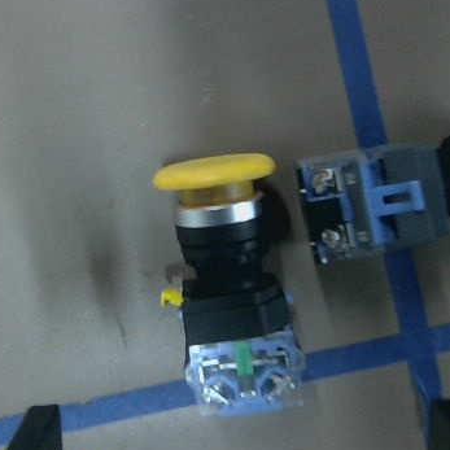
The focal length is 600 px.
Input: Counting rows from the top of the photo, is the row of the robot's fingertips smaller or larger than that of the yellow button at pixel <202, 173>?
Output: Larger
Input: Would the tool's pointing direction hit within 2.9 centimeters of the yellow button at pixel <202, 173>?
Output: No
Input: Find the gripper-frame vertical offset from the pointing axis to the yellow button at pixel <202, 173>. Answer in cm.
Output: 6 centimeters up
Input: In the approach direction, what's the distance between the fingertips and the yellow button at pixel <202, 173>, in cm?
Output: 2 centimeters
